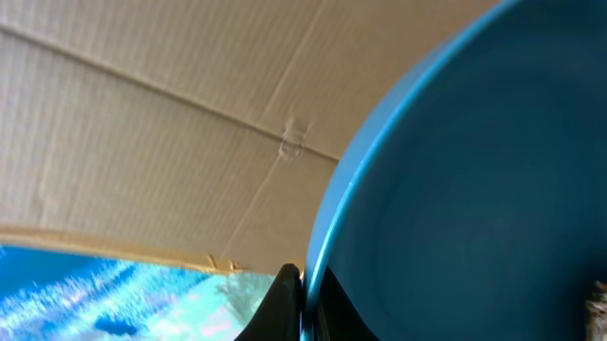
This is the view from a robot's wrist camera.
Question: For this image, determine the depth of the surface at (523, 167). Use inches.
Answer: 5.5 inches from the camera.

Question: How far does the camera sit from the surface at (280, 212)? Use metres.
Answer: About 0.404 metres from the camera.

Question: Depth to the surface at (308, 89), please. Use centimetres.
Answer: Looks like 32.2 centimetres.

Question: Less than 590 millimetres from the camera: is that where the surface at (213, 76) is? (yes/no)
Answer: Yes.

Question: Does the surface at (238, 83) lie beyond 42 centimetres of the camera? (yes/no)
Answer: No.

